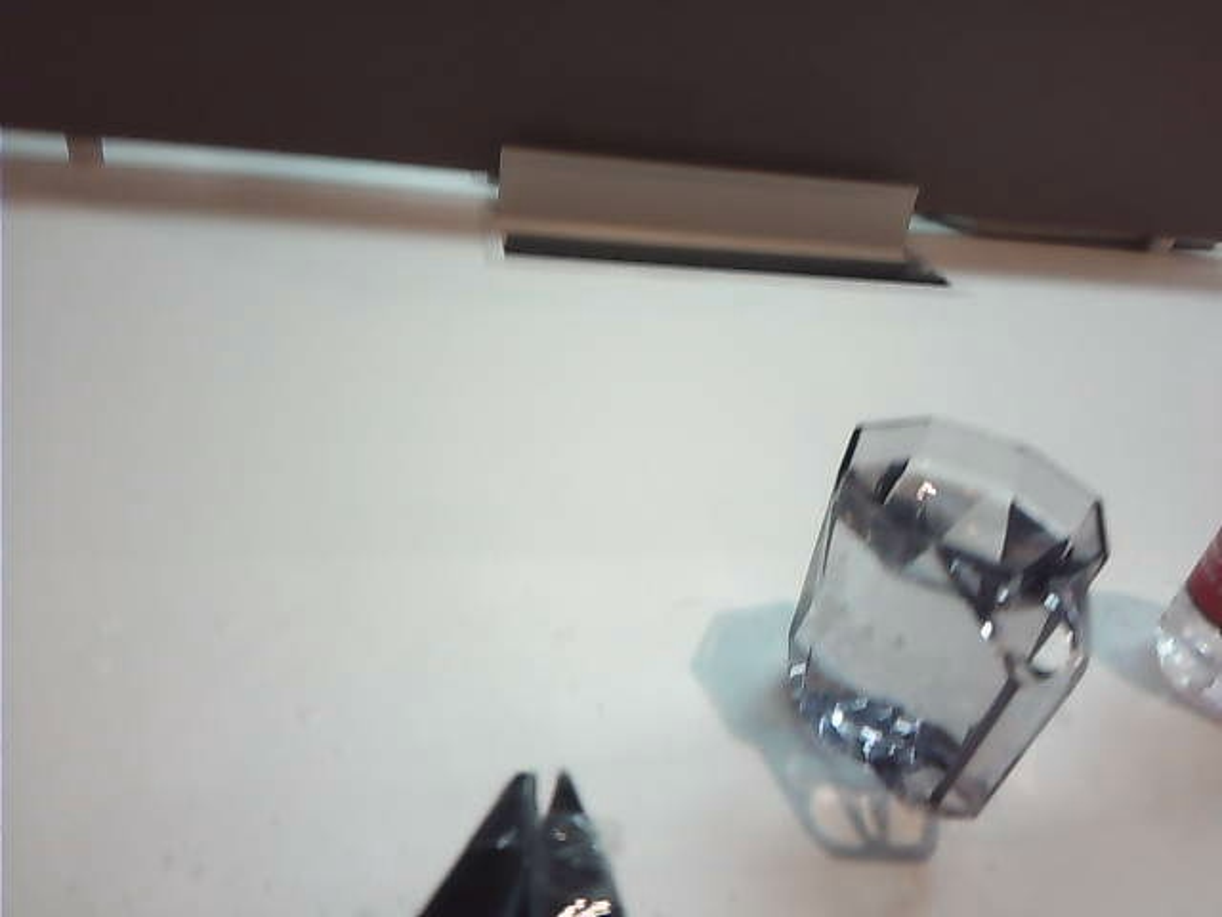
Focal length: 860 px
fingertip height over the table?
The drop is 152 millimeters.
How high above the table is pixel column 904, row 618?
Its height is 76 millimeters.
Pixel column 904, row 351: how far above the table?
It's 0 millimeters up.
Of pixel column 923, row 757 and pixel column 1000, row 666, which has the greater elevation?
Pixel column 1000, row 666 is higher.
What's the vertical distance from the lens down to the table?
It's 236 millimeters up.
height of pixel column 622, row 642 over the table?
It's 0 millimeters up.
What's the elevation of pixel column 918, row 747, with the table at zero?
It's 41 millimeters up.
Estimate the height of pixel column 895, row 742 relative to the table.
It's 34 millimeters up.
